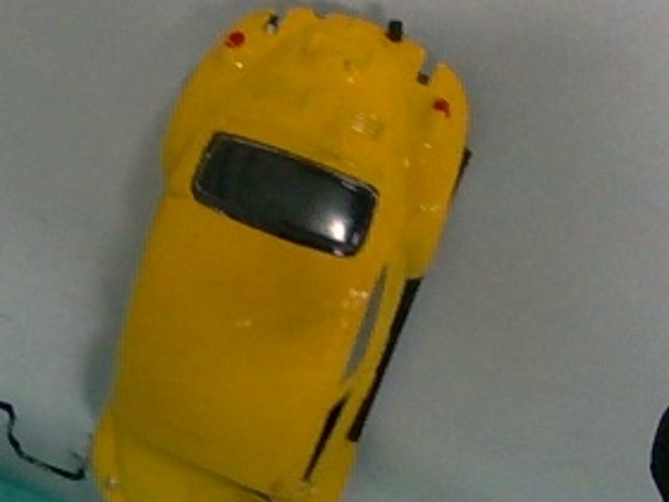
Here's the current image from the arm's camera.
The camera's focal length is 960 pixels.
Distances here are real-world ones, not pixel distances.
The distance of the spot at <531, 273> from the spot at <364, 288> is about 40 millimetres.
The distance of the spot at <25, 496> from the spot at <419, 448> is about 89 millimetres.
The distance of the spot at <216, 34> from the spot at <17, 352> is about 81 millimetres.
